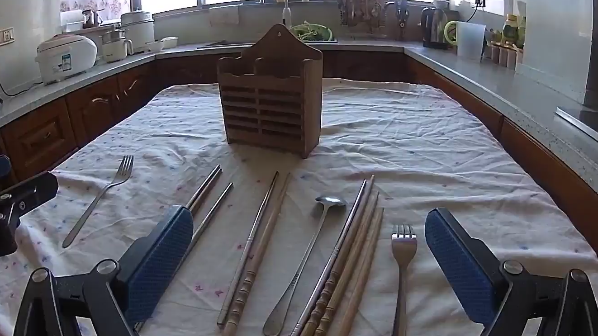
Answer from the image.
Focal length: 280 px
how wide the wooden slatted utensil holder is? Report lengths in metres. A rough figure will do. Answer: about 0.16 metres
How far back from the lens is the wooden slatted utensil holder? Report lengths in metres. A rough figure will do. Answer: about 0.38 metres
